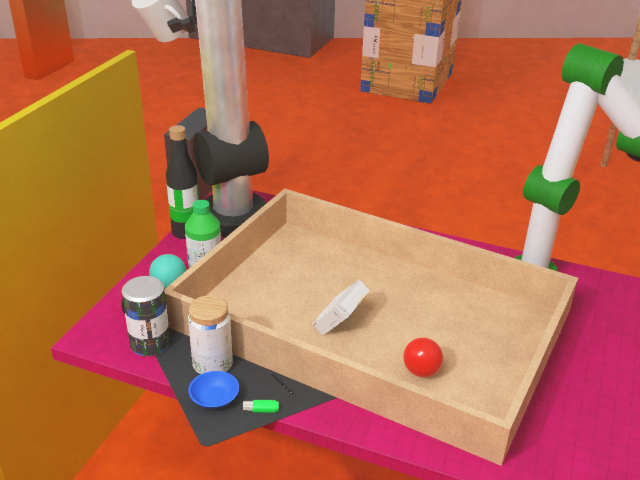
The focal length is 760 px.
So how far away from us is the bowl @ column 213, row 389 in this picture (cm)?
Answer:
119
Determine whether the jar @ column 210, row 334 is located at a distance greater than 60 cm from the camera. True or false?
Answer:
true
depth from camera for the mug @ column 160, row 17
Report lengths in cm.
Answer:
158
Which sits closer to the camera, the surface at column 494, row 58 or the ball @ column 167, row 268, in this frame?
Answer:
ball @ column 167, row 268
